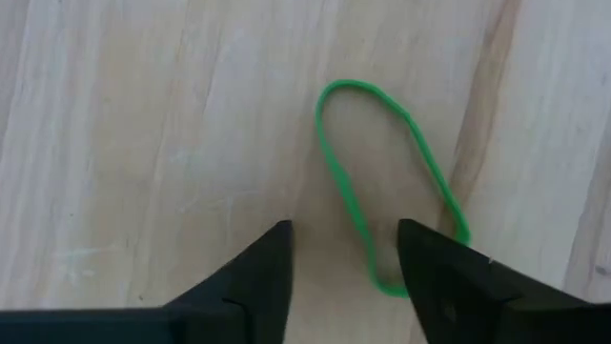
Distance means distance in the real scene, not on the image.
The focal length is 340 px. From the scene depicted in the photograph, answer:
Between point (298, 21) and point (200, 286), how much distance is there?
0.07 meters

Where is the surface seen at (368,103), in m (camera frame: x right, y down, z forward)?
(0.019, -0.020, 0.101)

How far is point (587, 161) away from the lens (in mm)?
106

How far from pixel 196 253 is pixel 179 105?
44 mm

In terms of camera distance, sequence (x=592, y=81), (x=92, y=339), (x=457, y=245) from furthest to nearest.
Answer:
1. (x=592, y=81)
2. (x=457, y=245)
3. (x=92, y=339)

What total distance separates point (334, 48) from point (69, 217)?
92 millimetres

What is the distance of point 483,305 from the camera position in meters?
0.06

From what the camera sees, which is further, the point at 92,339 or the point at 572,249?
the point at 572,249

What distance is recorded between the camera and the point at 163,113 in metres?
0.10

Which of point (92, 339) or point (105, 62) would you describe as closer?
point (92, 339)

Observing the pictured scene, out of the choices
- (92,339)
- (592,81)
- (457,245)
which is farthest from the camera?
(592,81)

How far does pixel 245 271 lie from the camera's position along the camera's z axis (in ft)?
0.23

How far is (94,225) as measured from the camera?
10.0 cm

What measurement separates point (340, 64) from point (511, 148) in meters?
0.06

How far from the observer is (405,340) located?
108mm

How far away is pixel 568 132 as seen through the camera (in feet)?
0.34

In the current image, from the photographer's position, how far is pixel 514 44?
10.1 cm

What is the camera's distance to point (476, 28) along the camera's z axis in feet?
0.33

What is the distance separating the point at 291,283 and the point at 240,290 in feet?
0.12

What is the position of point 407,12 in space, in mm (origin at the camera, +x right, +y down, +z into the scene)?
(30, -47, 99)

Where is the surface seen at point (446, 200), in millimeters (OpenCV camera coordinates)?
(43, 9, 103)

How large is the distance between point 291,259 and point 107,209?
0.183 feet

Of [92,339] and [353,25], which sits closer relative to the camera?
[92,339]
